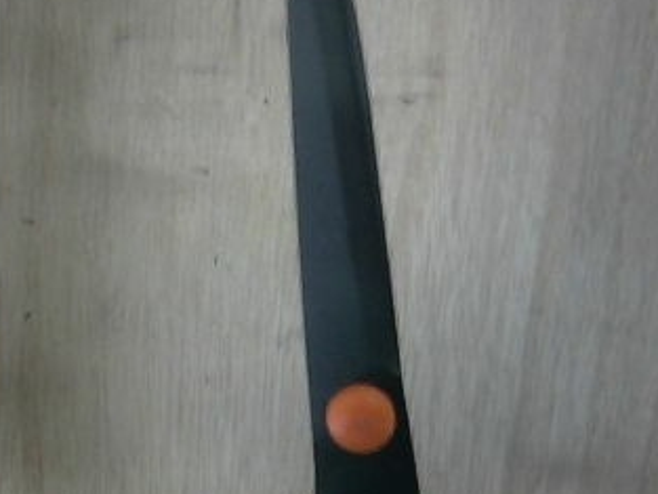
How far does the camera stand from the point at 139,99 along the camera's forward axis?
271mm

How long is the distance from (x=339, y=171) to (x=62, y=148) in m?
0.154

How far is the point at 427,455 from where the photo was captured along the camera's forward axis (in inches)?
11.55

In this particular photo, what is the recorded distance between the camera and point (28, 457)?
284 mm

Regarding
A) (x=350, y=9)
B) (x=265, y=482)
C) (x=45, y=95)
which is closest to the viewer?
(x=350, y=9)

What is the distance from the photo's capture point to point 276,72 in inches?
10.74

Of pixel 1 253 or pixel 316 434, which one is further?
pixel 1 253

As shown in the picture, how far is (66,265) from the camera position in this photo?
27.6cm

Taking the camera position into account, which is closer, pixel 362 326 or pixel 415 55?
pixel 362 326

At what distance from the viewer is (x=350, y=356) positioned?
14.2cm

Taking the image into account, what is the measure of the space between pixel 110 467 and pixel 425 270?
0.359ft

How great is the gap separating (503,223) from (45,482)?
0.154 meters

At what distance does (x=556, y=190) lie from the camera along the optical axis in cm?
28.5

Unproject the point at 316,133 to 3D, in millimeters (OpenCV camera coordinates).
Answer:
(-2, -16, 139)

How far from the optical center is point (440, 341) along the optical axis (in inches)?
11.36

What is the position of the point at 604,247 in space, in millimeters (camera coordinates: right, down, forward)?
(81, 0, 289)

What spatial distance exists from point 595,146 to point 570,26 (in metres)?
0.035

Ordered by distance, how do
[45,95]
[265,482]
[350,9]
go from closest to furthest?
[350,9] < [45,95] < [265,482]

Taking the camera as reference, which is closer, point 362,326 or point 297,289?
point 362,326

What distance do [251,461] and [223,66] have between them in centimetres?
11.6

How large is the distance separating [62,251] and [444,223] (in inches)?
4.34

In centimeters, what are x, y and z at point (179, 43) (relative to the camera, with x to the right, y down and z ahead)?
(-4.2, -5.7, 26.9)

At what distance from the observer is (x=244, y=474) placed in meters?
0.289
